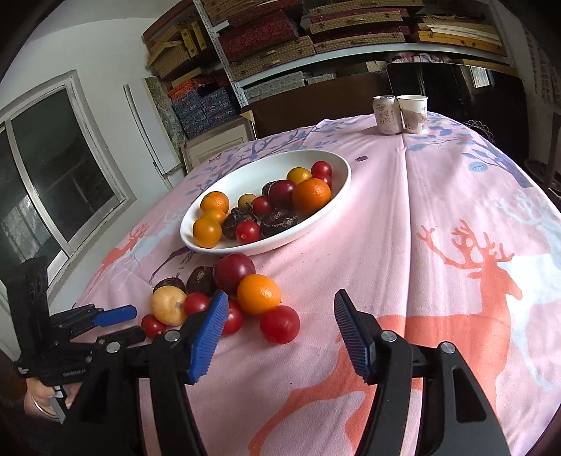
Please report the distance between the lens and the spot at pixel (301,364).
About 0.132 meters
Distance of the spot at pixel (281,408) from the lens?
About 0.108 meters
How far off is the spot at pixel (286,314) from whoever took this picture?
About 0.148 meters
please estimate depth for the spot at pixel (250,156)
About 0.585 meters
How far would I have to move to get from the spot at pixel (281,408) to the spot at pixel (424,155) in a straight line?
About 0.387 meters
what depth is the spot at pixel (370,124) at
About 0.492 meters
Estimate the camera's range to the spot at pixel (196,70).
About 1.197 meters
More than 0.2 meters between the camera and the spot at pixel (424,155)?
Yes
